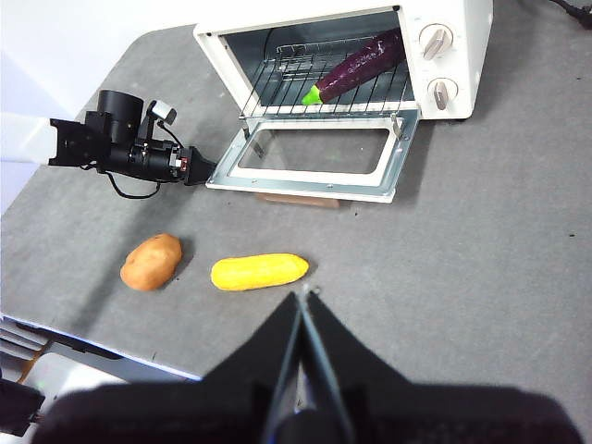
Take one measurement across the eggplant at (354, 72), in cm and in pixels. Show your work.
True span: about 3.7 cm
Edge pixels: (347, 58), (360, 84)
Apparent span = sqrt((360 - 347)^2 + (84 - 58)^2) = 29 px
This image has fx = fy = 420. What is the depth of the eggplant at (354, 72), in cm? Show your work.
Distance = focal length * true span / apparent span = 420 * 3.7 / 29 = 53.6 cm
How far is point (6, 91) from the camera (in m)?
1.341
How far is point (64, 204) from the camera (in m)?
0.820
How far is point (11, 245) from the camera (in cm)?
80.9
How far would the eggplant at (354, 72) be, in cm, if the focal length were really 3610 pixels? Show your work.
Distance = focal length * true span / apparent span = 3610 * 3.7 / 29 = 460.6 cm
